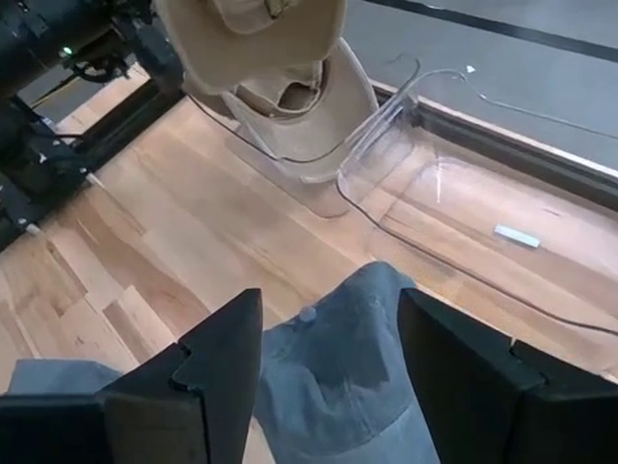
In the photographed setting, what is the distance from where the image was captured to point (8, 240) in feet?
1.890

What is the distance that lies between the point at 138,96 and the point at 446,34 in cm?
165.9

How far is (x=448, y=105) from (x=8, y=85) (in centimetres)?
42.6

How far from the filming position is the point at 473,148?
466 millimetres

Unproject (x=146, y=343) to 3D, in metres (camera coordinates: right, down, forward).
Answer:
(-0.174, 0.119, 0.440)

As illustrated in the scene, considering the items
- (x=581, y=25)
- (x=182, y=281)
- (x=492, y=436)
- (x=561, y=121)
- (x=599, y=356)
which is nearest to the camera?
(x=492, y=436)

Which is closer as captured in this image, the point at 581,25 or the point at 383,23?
the point at 581,25

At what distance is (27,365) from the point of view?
381 mm

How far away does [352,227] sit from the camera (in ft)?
1.492

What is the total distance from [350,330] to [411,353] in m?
0.270

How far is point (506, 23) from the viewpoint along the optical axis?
182.8 centimetres

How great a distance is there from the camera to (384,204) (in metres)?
0.460

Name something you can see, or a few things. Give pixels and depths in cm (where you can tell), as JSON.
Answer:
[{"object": "empty clear bin", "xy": [522, 239]}, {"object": "mid-table cap", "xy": [354, 387], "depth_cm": 31.5}]

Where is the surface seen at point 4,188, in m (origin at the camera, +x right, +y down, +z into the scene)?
(-0.449, -0.064, 0.599)

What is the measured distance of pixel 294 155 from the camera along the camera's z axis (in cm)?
44.8

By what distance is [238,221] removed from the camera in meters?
0.498

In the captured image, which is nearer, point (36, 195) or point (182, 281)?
point (182, 281)

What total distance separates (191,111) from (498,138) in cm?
43.4
